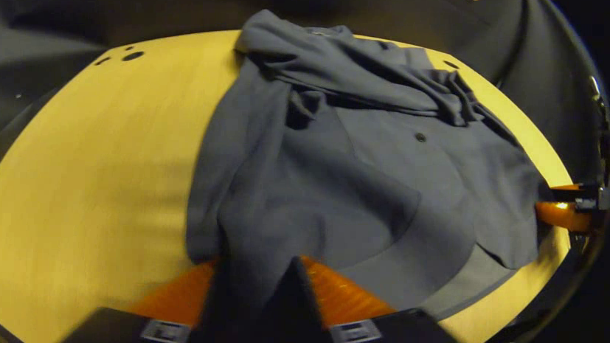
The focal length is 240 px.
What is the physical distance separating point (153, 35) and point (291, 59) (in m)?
0.445

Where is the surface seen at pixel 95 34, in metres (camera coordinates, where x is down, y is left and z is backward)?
(-0.413, 0.514, -0.320)

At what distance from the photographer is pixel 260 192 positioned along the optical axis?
17.4 centimetres

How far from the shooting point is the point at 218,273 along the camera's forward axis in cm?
11.4

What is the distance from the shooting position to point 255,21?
0.967ft

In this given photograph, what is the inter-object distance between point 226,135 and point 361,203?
14.1cm

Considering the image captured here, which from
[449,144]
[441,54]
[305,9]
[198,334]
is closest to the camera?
[198,334]

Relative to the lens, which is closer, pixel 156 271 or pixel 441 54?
pixel 156 271

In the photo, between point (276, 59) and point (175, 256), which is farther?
point (276, 59)

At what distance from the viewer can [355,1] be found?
17.19 inches

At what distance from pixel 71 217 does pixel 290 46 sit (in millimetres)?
355

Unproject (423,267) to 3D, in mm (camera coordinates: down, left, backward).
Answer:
(83, -97, -155)

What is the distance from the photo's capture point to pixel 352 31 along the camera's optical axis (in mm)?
540

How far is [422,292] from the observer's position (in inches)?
5.54

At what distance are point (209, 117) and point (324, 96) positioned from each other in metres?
0.139

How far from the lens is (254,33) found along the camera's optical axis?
28.6cm

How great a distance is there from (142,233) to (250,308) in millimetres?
108

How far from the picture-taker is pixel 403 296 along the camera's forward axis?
0.140 metres

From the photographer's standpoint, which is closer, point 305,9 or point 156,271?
point 156,271

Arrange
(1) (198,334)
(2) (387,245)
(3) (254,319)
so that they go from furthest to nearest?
(2) (387,245)
(3) (254,319)
(1) (198,334)

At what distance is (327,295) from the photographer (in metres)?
0.096

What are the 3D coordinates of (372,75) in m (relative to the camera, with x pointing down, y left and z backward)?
(-0.150, -0.100, -0.299)

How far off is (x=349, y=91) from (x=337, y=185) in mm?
147
